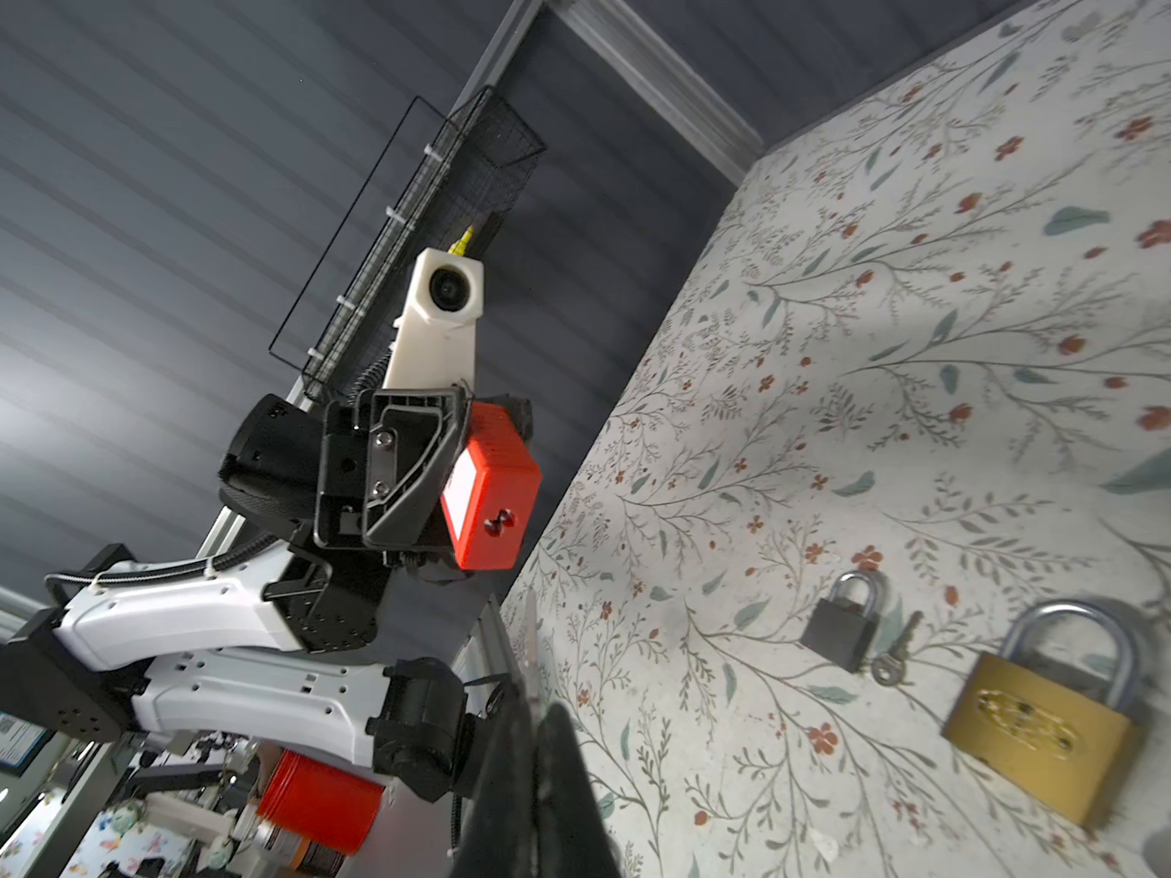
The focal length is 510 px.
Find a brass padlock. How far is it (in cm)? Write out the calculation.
Position in the image: (1060, 742)
Endpoints: (1017, 784), (1111, 612)
Span in the image = √((1111 - 1017)² + (784 - 612)²) = 196 px
Physical span ≈ 7.0 cm
Depth = focal length · physical span / span in the image = 510 · 7.0 / 196 = 18.2 cm
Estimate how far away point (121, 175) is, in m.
0.601
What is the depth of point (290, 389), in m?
0.674
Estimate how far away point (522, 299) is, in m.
0.739
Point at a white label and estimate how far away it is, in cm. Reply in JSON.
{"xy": [7, 735], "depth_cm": 68.9}
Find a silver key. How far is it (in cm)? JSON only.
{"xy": [889, 666], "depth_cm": 25.7}
